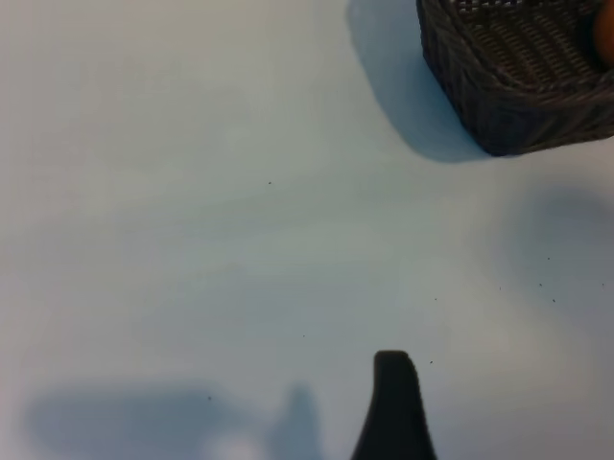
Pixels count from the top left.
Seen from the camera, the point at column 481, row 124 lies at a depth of 39 centimetres.
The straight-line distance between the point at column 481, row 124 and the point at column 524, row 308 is 14 centimetres.
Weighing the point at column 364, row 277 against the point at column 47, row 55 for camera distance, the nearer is the point at column 364, row 277.
